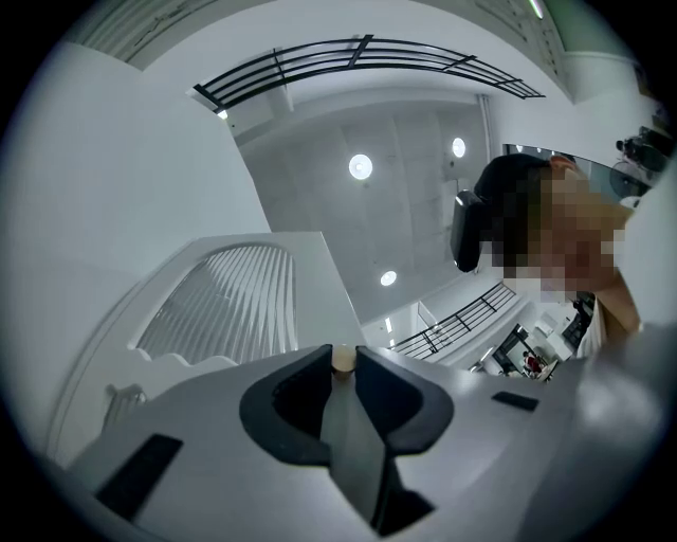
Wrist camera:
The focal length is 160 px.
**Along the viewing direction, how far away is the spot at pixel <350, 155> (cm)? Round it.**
359 cm

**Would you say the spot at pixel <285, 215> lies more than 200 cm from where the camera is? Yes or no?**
yes

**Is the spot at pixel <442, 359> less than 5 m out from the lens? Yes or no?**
yes

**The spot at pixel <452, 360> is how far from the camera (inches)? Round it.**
131 in

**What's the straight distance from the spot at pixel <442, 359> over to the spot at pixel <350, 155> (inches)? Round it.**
229 in

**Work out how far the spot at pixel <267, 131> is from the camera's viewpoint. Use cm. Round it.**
215 cm

